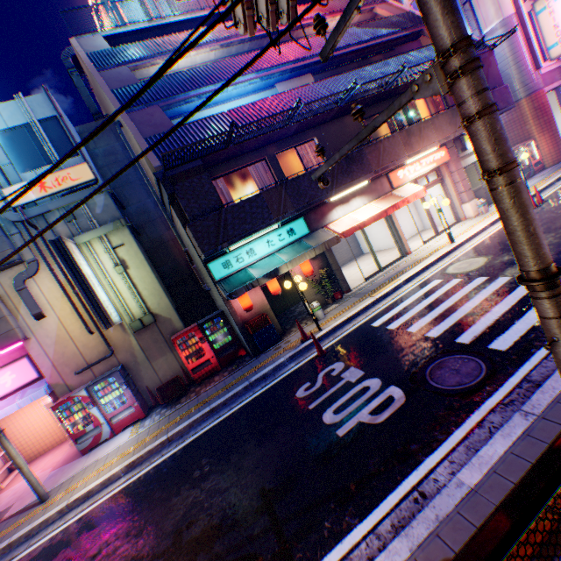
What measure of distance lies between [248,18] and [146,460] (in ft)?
32.4

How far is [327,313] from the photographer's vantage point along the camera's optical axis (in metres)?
11.7

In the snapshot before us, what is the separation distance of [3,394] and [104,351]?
142 inches

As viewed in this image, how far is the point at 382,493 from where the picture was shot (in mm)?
3926

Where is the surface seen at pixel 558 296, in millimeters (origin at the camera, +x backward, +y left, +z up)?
(-2186, -2168, -126)

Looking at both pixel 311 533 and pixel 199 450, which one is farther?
pixel 199 450

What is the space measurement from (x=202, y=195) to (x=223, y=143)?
6.01ft

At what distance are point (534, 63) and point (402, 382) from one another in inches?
871

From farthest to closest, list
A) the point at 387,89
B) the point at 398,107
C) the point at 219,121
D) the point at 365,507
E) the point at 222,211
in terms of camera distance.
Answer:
1. the point at 387,89
2. the point at 219,121
3. the point at 222,211
4. the point at 365,507
5. the point at 398,107

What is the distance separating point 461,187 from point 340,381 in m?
13.2

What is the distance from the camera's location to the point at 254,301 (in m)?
11.7

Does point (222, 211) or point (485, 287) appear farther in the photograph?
point (222, 211)

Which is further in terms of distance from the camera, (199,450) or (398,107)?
(199,450)

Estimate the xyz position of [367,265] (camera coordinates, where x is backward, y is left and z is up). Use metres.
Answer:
(-16.30, -5.07, 0.89)

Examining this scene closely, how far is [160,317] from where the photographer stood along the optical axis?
38.0 ft

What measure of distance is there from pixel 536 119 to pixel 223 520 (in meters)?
24.9

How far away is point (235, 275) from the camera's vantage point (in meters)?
10.7

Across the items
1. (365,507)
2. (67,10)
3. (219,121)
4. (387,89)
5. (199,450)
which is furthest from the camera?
(67,10)

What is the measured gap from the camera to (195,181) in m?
9.49

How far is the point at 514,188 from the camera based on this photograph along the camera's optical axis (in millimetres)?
2072

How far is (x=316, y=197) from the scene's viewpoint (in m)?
10.8

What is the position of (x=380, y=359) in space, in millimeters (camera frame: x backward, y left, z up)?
(-7027, -2514, -1987)

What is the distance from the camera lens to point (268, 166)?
11750 mm
